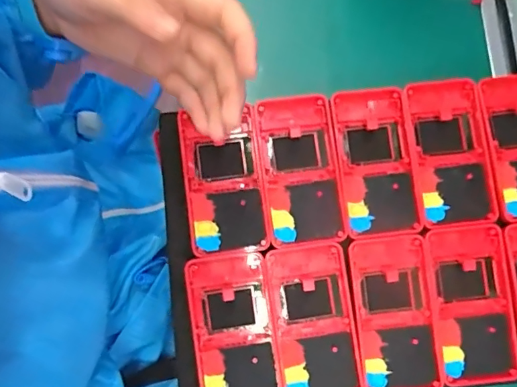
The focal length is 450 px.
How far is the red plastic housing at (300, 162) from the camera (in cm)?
36.3
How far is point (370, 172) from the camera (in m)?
0.357
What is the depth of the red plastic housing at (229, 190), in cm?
36.3
